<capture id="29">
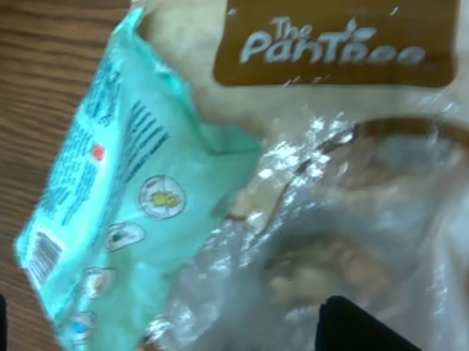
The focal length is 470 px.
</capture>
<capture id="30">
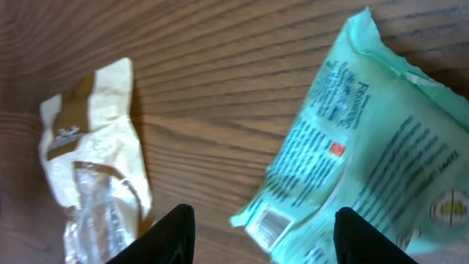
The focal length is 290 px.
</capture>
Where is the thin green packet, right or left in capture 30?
right

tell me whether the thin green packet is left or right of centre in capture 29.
left

